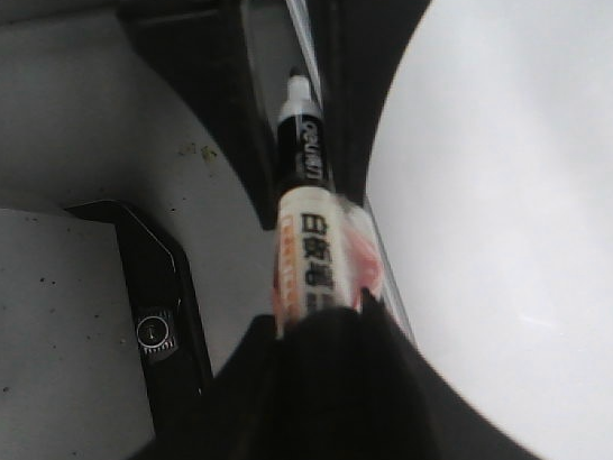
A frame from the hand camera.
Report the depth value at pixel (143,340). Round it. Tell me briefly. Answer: 88 cm.
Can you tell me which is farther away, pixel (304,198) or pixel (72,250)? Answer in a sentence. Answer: I'd go with pixel (72,250).
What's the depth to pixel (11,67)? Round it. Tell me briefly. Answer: 115 cm.
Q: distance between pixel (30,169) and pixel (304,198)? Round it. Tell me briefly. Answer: Around 112 cm, point to point.
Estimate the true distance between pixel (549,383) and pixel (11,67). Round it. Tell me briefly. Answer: Estimated: 119 cm.
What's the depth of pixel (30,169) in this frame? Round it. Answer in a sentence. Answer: That's 111 cm.
